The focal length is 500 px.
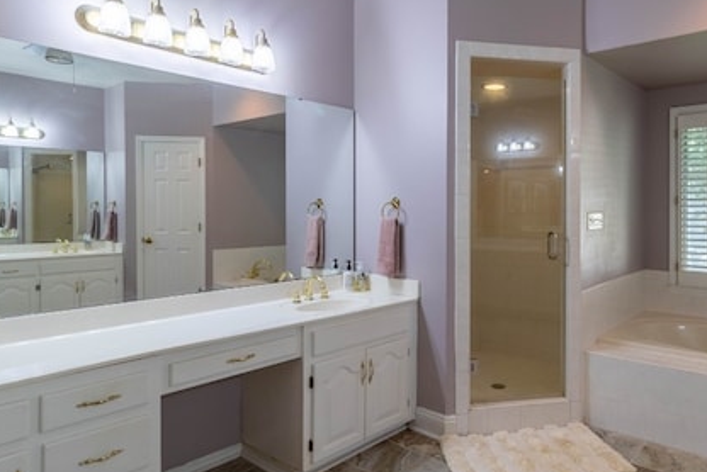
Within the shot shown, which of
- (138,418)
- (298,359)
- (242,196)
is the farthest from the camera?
(242,196)

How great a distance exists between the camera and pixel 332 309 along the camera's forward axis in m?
2.68

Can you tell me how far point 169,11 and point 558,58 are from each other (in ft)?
6.75

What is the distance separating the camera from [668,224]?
3.59 metres

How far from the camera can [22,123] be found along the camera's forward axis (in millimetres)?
2220

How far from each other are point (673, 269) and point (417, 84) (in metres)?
2.48

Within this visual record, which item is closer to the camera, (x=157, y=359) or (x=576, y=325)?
(x=157, y=359)

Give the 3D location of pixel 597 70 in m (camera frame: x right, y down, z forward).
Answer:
(1.57, -1.06, 3.03)

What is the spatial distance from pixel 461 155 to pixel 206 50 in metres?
1.37

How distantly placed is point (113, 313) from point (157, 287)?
213 millimetres

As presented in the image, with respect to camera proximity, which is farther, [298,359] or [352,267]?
[352,267]

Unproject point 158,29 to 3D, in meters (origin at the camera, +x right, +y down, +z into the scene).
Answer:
(-0.81, -0.88, 2.29)

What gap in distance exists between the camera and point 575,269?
2.86m

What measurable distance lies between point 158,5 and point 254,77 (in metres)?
0.56

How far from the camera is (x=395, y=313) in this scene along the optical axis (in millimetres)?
2788

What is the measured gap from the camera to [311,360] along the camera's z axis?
7.87 ft

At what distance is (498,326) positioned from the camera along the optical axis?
10.9ft

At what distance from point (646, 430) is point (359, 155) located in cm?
233

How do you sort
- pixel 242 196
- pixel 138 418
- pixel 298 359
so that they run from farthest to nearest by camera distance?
pixel 242 196
pixel 298 359
pixel 138 418

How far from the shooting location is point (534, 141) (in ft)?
11.1

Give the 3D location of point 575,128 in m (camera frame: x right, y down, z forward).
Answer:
(1.32, -0.64, 2.84)

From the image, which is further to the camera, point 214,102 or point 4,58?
point 214,102

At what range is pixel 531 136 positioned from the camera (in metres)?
3.41
